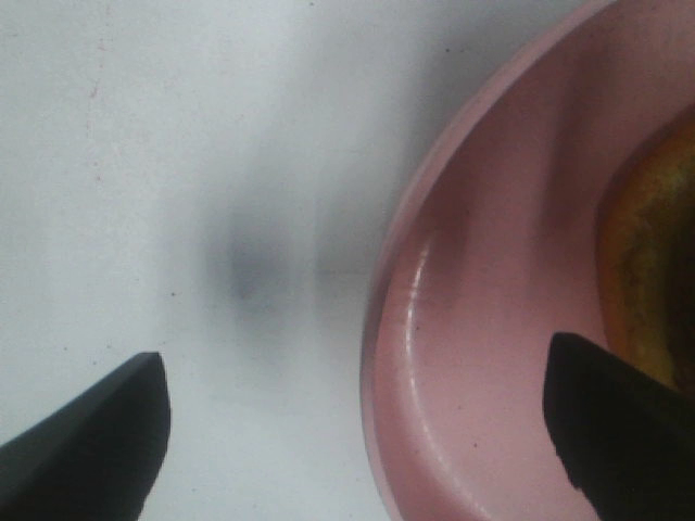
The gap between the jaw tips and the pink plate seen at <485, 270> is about 2.3 inches.
